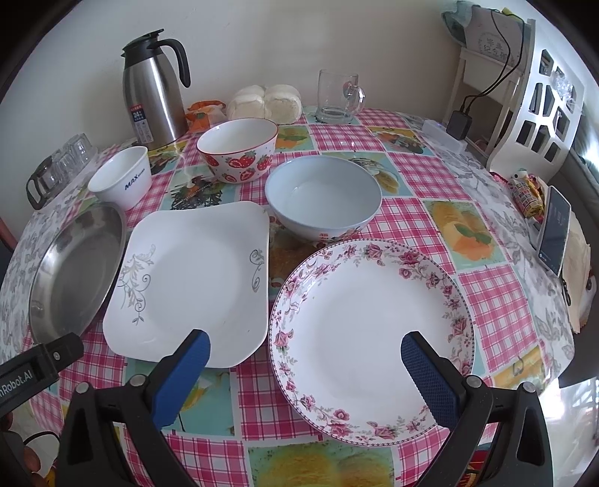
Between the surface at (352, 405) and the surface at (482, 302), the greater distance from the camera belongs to the surface at (482, 302).
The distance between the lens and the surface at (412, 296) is 205 millimetres.
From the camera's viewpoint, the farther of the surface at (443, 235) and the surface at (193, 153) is the surface at (193, 153).
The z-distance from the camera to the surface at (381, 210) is 273 millimetres.
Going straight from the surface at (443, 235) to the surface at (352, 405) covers 228 millimetres.
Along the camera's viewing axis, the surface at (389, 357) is 176 millimetres out.
